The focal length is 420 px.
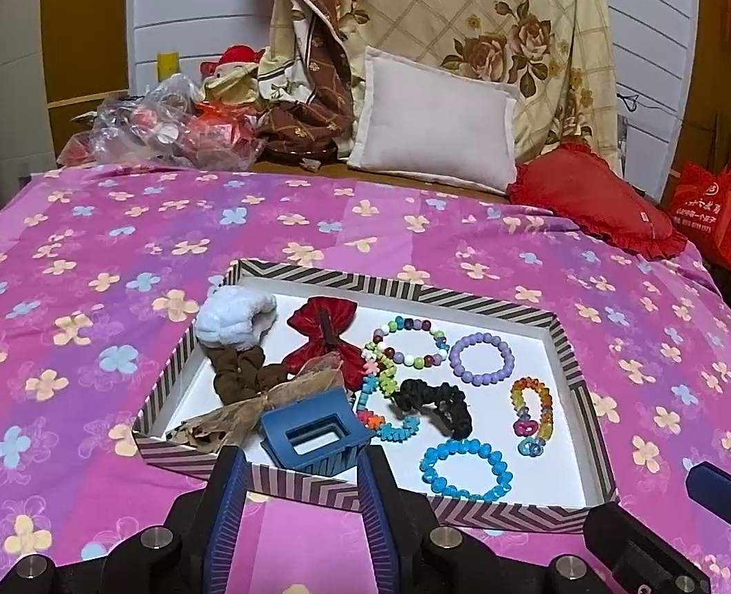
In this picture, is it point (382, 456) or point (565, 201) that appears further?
point (565, 201)

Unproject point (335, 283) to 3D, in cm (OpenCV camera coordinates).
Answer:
(-2.9, -1.3, 41.4)

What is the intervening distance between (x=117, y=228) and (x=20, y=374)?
299 mm

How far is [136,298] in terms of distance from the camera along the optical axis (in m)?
0.39

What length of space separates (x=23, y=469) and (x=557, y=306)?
573mm

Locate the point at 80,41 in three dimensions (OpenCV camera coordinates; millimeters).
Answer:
(-830, -845, 918)

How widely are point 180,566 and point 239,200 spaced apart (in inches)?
25.02

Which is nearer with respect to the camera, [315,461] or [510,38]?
[315,461]

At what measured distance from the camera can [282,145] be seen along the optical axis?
0.91 metres

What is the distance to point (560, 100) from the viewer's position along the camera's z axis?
3.158 ft

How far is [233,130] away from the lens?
87.2cm

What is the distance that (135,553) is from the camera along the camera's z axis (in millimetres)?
61

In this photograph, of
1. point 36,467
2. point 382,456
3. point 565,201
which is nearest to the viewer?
point 382,456

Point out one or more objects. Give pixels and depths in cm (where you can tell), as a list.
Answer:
- purple bracelet (483, 359)
- red cushion (593, 204): 78.1 cm
- shallow striped tray (579, 397): 32.3 cm
- red bag (716, 211)
- white scrunchie (235, 317): 31.3 cm
- red bow (324, 331): 35.6 cm

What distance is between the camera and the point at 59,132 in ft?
3.52

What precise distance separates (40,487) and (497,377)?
0.38m

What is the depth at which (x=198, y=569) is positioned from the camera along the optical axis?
0.06 meters

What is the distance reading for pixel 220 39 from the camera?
0.99 meters
